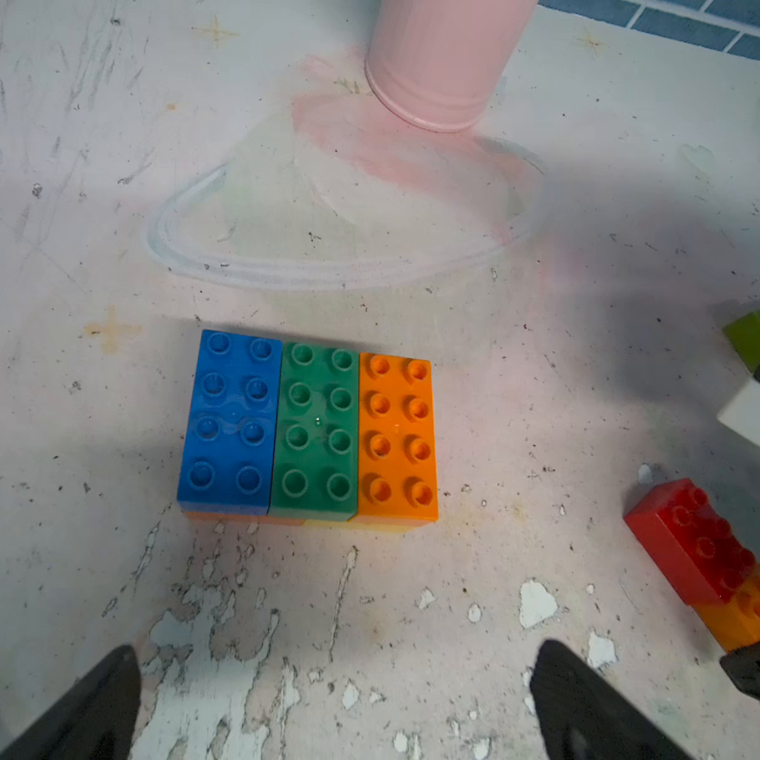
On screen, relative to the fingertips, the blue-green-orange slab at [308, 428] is higher.
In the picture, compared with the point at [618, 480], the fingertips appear lower.
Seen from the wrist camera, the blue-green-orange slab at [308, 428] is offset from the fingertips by 11mm left.
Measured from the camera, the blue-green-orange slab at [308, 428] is 164mm away.
